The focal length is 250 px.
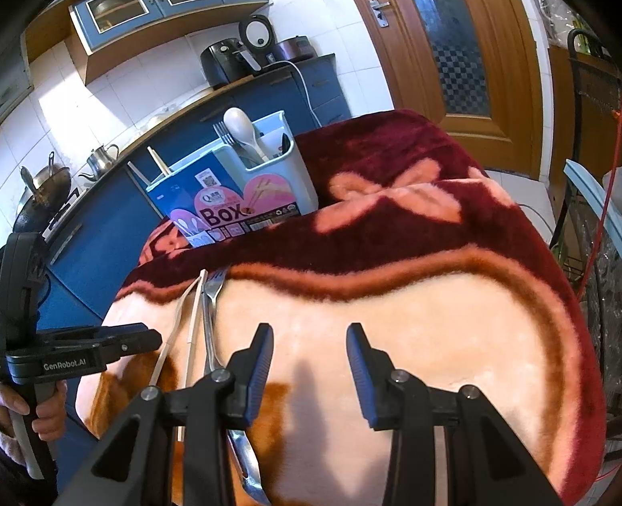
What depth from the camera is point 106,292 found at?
550 millimetres

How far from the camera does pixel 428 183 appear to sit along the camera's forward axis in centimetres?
22.0

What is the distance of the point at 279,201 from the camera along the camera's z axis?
0.258 metres

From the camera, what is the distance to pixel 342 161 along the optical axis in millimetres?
330

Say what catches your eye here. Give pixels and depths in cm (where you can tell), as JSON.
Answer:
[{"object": "white spoon", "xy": [241, 127], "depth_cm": 24.6}, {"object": "wooden door", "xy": [460, 53]}, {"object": "metal fork", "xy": [209, 309], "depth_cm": 20.5}]

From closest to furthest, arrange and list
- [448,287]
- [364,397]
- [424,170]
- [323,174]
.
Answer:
[364,397]
[448,287]
[424,170]
[323,174]

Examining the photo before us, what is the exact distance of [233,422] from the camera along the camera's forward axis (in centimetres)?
6.2

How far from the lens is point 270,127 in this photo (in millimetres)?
255

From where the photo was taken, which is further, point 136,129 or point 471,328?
point 136,129

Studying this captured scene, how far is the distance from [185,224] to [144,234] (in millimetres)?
498

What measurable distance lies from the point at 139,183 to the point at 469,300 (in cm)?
80.4

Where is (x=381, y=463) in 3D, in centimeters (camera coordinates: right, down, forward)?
(3.6, 10.3, 8.5)

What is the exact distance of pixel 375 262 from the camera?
0.593 feet

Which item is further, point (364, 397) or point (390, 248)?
point (390, 248)

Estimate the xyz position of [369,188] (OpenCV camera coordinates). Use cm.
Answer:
(7.0, -7.7, 28.3)

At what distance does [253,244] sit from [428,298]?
0.609 ft

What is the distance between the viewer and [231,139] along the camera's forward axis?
25.6cm

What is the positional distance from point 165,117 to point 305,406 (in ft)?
3.849
